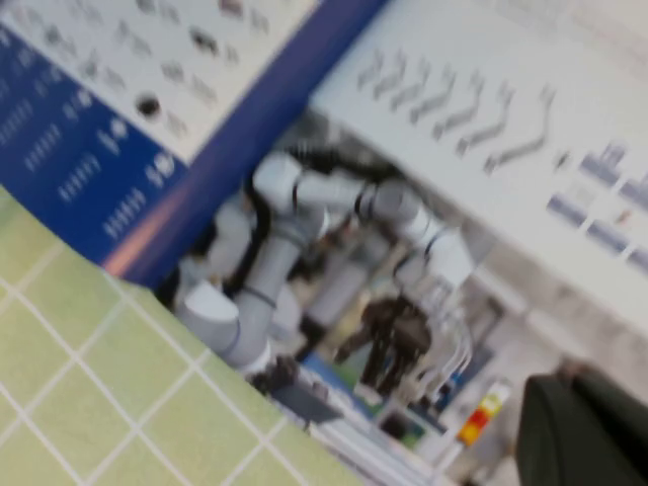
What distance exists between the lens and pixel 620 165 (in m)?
0.24

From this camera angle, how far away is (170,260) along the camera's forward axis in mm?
298

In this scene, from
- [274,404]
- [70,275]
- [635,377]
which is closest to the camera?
[635,377]

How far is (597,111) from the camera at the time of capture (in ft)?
0.82

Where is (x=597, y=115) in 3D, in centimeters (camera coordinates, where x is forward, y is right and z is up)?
(24.9, 11.1, 5.6)

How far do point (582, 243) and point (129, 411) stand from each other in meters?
0.21

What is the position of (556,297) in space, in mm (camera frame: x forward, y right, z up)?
(240, 91, -16)

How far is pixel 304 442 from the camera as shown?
26.2 cm

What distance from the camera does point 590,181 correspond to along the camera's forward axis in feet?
0.80

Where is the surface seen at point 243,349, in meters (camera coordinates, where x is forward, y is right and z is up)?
(0.263, -0.034, -0.040)

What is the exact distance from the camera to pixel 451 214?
25.6cm

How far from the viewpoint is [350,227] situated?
0.866 ft

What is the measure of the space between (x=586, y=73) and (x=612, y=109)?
0.02 meters

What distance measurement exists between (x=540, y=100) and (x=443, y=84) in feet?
0.13

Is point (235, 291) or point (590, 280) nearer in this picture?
point (590, 280)

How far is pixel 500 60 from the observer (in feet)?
0.86

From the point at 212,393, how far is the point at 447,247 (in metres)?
0.12

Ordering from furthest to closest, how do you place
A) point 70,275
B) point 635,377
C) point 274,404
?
1. point 70,275
2. point 274,404
3. point 635,377

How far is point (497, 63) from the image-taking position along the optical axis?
0.26 m

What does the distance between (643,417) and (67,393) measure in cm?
26.1

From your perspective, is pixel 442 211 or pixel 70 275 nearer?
pixel 442 211

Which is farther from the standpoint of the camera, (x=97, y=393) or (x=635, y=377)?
(x=97, y=393)
